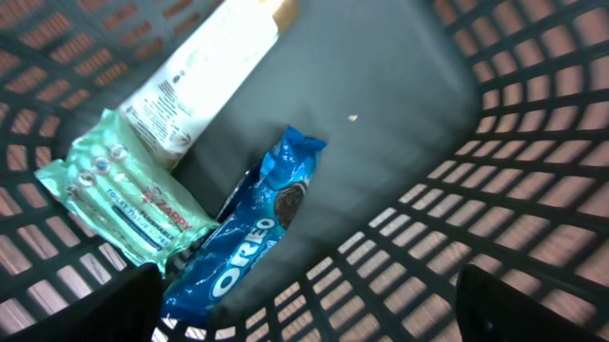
the mint-green packet near <108, 183> physical width (millimeters): 67
length of the mint-green packet near <108, 183> (millimeters): 116
the mint-green packet near <108, 183> distance from viewpoint (millimeters): 231
distance camera to the blue Oreo pack near <250, 232> (millimeters): 262
